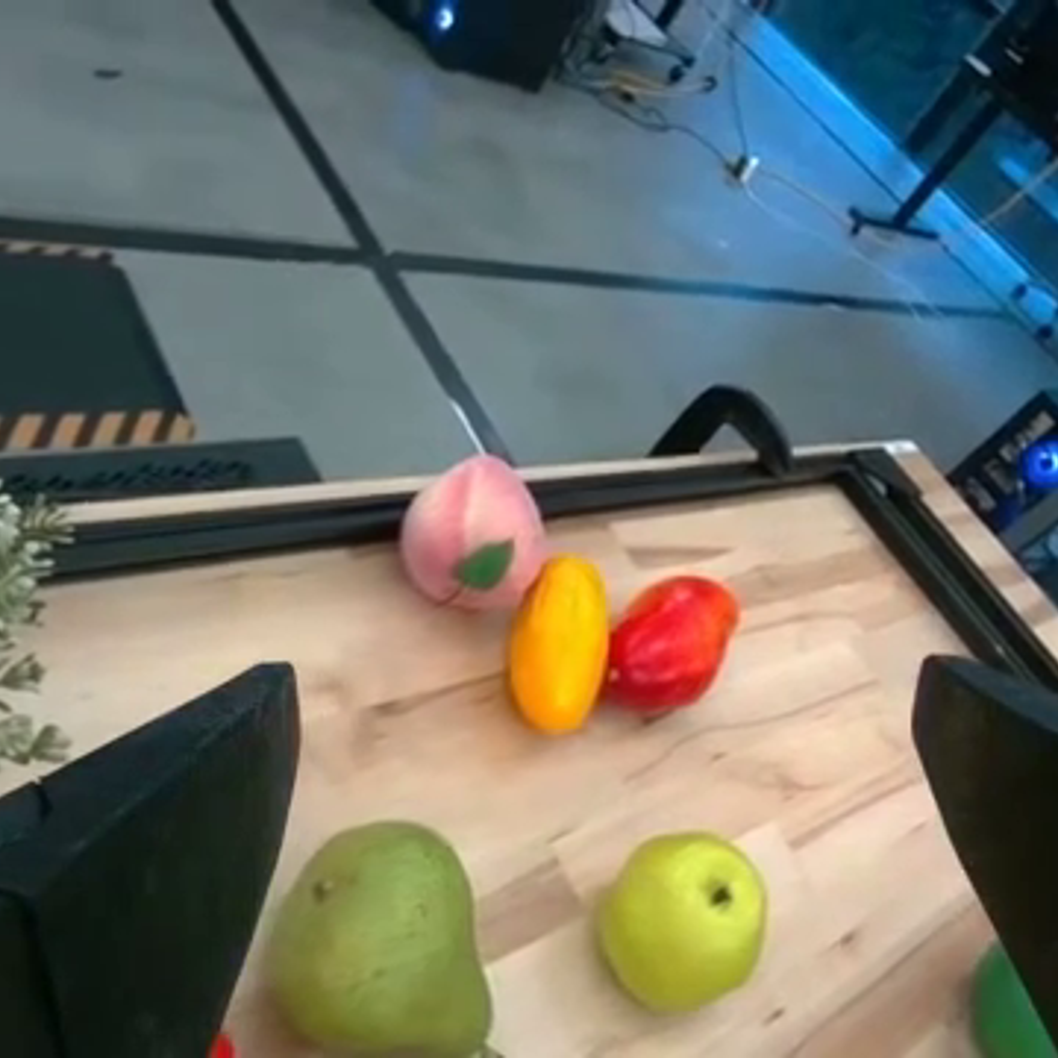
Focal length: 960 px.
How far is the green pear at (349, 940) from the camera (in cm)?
35.0
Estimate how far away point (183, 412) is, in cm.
175.6
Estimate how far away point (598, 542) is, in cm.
64.1
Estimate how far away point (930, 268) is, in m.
4.82
